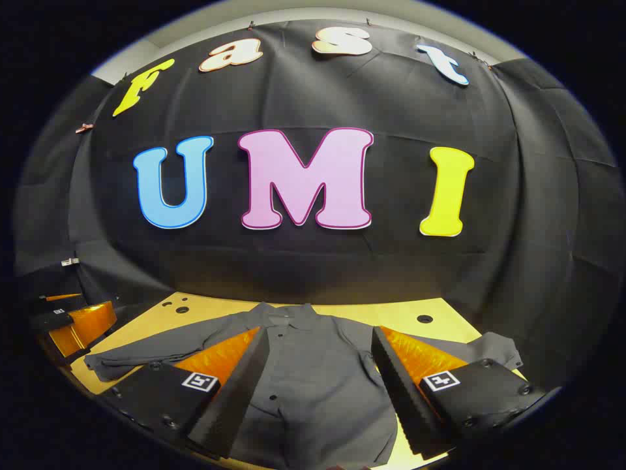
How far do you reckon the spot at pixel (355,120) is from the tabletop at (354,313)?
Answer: 70.1 cm
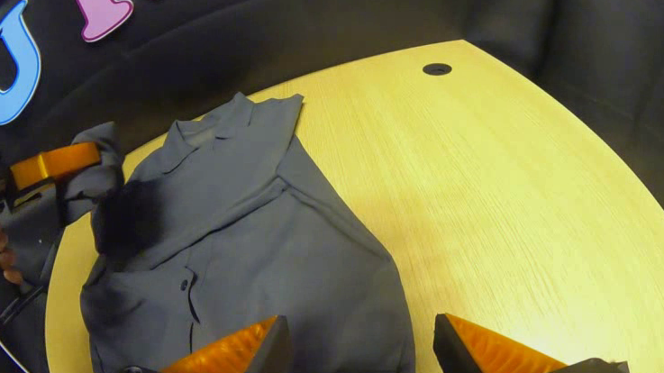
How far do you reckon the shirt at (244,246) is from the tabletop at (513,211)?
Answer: 29.2 cm
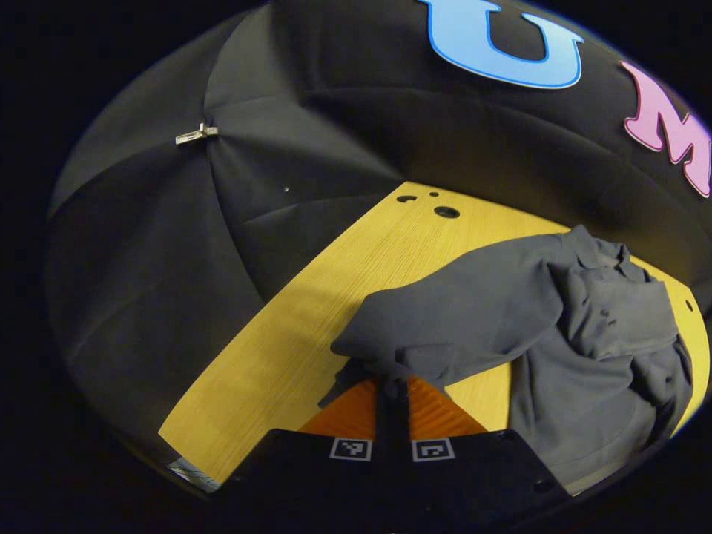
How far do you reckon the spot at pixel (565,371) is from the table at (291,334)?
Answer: 30.5 cm
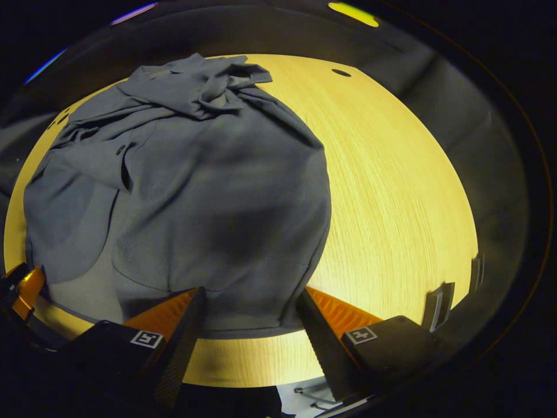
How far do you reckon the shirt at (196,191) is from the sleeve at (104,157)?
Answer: 12.6 cm
